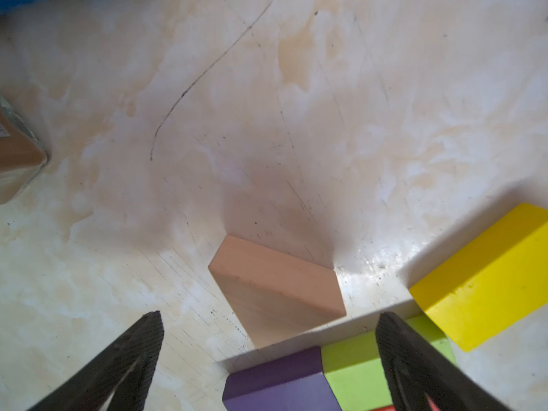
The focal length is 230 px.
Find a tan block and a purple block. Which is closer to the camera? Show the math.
Tan block: at (276, 288), depth: about 9.3 cm
Purple block: at (276, 384), depth: about 12.3 cm
Comparison: 9.3 < 12.3
Closer: tan block
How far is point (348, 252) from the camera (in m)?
0.114
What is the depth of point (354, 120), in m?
0.099
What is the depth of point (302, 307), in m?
0.092
